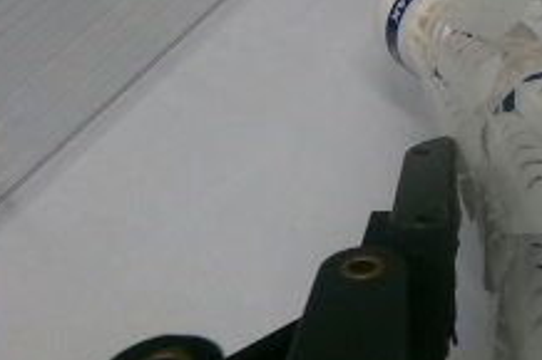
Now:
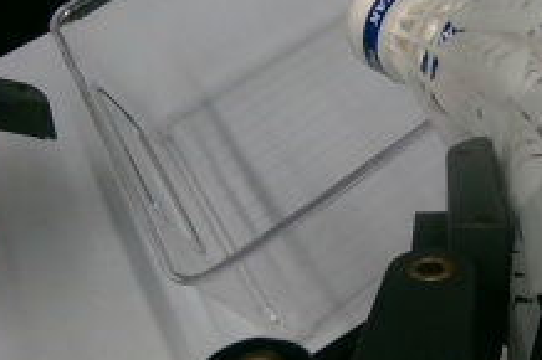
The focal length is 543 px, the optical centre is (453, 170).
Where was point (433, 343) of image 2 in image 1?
on the gripper
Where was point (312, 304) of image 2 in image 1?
out of view
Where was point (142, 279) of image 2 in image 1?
out of view
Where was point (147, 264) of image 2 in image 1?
out of view
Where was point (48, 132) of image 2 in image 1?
moved
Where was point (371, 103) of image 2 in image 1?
out of view
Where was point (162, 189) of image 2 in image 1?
out of view
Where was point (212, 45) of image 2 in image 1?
out of view
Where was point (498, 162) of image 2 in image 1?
moved
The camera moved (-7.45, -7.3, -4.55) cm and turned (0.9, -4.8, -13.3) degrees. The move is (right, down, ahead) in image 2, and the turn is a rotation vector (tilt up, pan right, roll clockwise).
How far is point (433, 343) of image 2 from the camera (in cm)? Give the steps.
In image 1: it moves with the camera, so can't triangulate
Depth: about 5.9 cm
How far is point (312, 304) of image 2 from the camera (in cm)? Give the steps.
In image 1: out of view, so can't triangulate
Depth: about 22.3 cm
